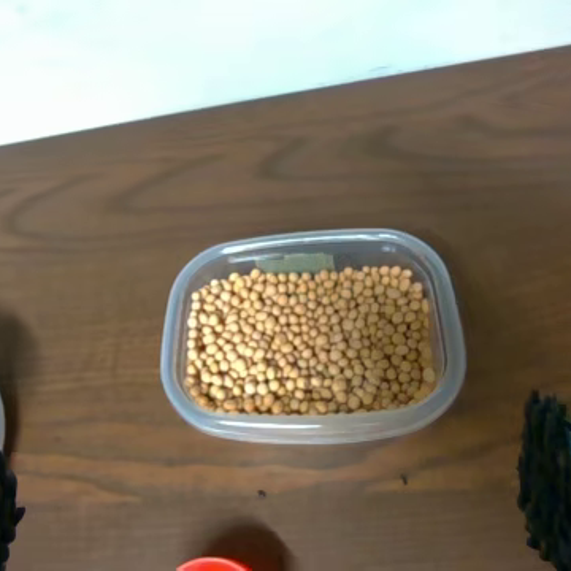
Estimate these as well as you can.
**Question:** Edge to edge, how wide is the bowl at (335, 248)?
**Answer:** The width across the bowl at (335, 248) works out to 15.9 cm.

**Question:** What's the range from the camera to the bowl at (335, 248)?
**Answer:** The range from the camera to the bowl at (335, 248) is 30.8 cm.

